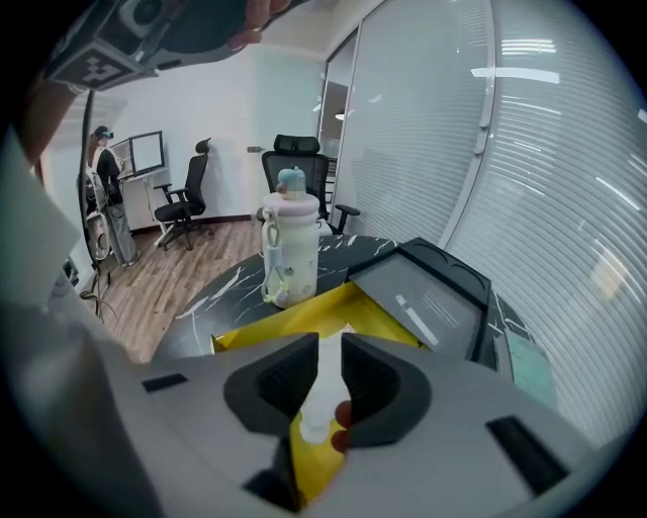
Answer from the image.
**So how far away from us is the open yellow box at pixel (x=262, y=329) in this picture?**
16.7 centimetres

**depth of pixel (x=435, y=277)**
25.1 centimetres

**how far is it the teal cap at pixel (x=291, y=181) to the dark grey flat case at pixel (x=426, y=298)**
24.8 centimetres

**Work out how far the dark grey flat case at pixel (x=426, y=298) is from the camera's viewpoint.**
21.0 centimetres

